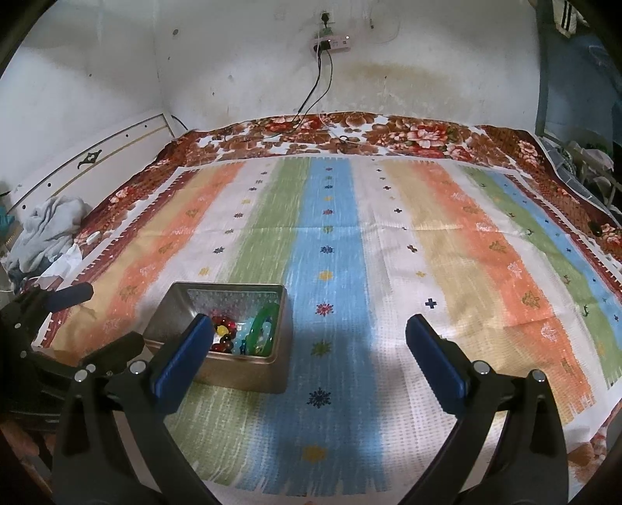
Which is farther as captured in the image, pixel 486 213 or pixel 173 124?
pixel 173 124

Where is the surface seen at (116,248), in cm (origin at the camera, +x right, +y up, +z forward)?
(-46.8, 0.7, 43.5)

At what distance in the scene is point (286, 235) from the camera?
0.428 meters

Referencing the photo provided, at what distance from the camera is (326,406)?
19.4cm

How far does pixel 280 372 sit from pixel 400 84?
1199mm

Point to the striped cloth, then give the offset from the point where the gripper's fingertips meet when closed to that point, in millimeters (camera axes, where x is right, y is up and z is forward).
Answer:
(338, 217), offset (53, 102, 330)

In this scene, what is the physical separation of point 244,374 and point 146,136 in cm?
130.8

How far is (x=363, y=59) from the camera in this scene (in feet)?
2.682

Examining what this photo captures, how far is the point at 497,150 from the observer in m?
0.755

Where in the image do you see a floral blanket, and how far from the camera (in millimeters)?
[388,131], 869 millimeters

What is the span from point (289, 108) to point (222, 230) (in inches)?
34.88

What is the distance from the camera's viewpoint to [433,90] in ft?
2.742

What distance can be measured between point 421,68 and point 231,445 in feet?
4.419

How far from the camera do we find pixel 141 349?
0.121 metres

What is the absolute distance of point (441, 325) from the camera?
0.253 m

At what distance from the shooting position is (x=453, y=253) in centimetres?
35.7

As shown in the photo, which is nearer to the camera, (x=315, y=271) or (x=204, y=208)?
(x=315, y=271)

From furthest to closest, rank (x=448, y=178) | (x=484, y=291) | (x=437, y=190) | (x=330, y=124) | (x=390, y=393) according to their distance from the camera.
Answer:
(x=330, y=124) > (x=448, y=178) > (x=437, y=190) > (x=484, y=291) > (x=390, y=393)

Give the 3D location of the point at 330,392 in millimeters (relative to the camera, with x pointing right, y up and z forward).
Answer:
(19, -139, 206)
